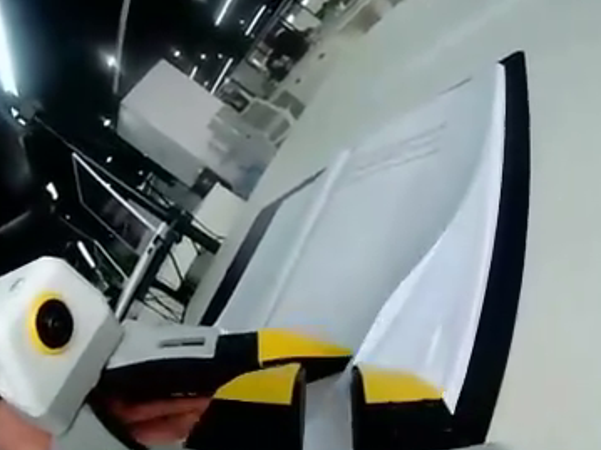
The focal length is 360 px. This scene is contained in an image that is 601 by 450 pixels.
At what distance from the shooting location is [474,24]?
0.304 metres

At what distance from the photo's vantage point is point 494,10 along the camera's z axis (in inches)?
10.92

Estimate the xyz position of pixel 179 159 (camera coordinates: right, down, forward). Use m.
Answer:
(-1.621, -0.864, 4.502)

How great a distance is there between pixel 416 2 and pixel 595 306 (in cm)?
79.2

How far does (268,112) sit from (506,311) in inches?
134.69

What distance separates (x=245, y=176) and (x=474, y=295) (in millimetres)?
4368

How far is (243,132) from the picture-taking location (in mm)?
3799

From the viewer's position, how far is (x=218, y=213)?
2129 millimetres

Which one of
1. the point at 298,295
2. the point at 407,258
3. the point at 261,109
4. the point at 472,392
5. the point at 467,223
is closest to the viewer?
the point at 472,392

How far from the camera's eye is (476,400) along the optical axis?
105 mm

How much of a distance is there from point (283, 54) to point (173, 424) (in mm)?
4998

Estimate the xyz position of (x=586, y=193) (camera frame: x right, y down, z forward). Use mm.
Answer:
(116, -12, 109)

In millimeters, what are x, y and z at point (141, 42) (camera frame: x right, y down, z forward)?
(-2159, -2406, 3933)

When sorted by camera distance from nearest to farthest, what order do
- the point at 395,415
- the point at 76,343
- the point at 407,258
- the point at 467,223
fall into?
the point at 395,415 → the point at 76,343 → the point at 467,223 → the point at 407,258

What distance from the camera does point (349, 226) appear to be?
0.261 m

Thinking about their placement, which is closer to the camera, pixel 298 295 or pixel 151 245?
pixel 298 295

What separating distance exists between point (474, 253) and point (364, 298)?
7.1cm

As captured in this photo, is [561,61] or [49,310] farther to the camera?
[561,61]

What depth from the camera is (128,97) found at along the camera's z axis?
4.253m

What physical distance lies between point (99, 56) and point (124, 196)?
3880 millimetres

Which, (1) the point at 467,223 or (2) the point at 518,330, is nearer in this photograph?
(2) the point at 518,330

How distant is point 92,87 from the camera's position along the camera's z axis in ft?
12.027

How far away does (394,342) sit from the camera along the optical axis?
0.485ft
